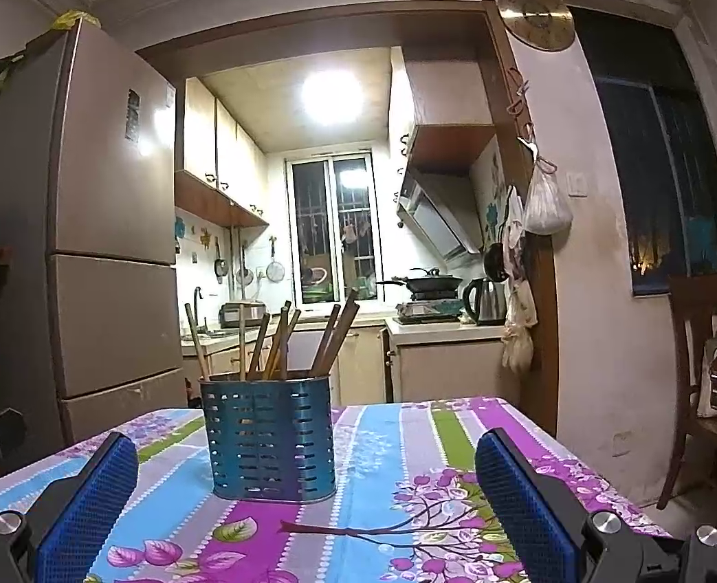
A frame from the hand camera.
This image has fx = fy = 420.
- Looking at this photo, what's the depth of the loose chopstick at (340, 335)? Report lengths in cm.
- Approximately 43.2 cm.
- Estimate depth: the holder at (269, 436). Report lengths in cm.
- 42.2 cm, roughly.
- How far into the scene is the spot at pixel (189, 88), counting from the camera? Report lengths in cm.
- Roughly 201.6 cm from the viewpoint.
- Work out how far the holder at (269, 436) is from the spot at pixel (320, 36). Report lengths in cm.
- They're about 170.5 cm apart.
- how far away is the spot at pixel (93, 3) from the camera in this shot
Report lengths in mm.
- About 1449 mm from the camera.
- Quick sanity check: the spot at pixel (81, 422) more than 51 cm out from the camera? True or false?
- True
